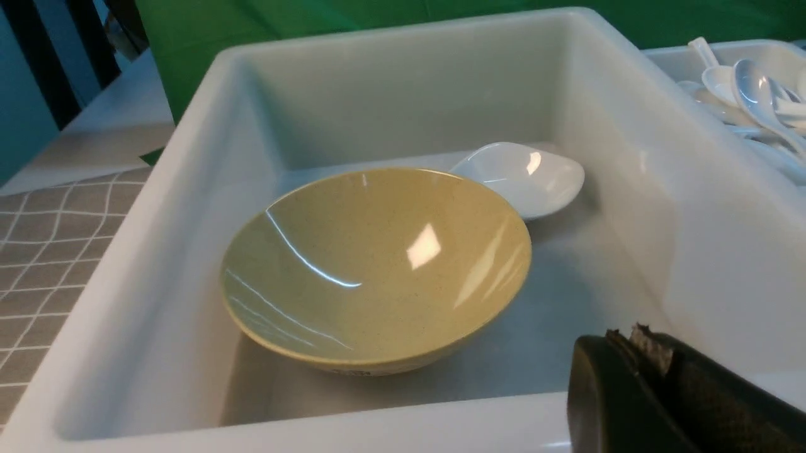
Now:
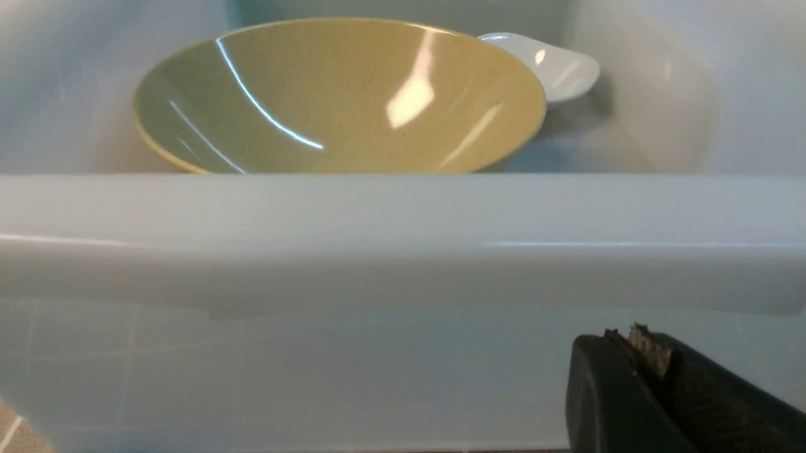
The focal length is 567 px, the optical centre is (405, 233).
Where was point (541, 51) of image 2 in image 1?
[533, 159]
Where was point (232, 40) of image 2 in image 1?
[278, 208]
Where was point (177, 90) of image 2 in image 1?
[245, 267]
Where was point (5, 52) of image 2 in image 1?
[136, 296]
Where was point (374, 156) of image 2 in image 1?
[401, 285]
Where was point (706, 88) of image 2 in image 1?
[667, 207]
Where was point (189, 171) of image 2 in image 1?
[267, 351]
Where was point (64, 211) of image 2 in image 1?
out of view
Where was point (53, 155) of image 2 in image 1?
[170, 352]
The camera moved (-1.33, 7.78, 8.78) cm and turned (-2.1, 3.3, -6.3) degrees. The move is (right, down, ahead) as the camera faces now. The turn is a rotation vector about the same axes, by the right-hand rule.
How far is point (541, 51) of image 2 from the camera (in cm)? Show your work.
Same point in image 1: (533, 159)
Lens distortion: small
Corrected for the turn = (533, 159) rotated by (2.1, -3.3, 6.3) degrees = (508, 151)
Shift in y = 151 - 51 = 100 px
Pixels from centre = 151 - 233 = -82 px
Depth = (focal length · move down - pixels from centre · move ahead) / shift = (567 · 7.78 - (-82) · 8.78) / 100 = (4411.26 - (-719.96)) / 100 = 5131.22 / 100 = 51.3 cm
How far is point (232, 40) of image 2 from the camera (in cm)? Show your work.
Same point in image 1: (278, 208)
Lens distortion: small
Corrected for the turn = (278, 208) rotated by (2.1, -3.3, 6.3) degrees = (248, 171)
Shift in y = 171 - 40 = 131 px
Pixels from centre = 171 - 233 = -62 px
Depth = (focal length · move down - pixels from centre · move ahead) / shift = (567 · 7.78 - (-62) · 8.78) / 131 = (4411.26 - (-544.36)) / 131 = 4955.62 / 131 = 37.8 cm
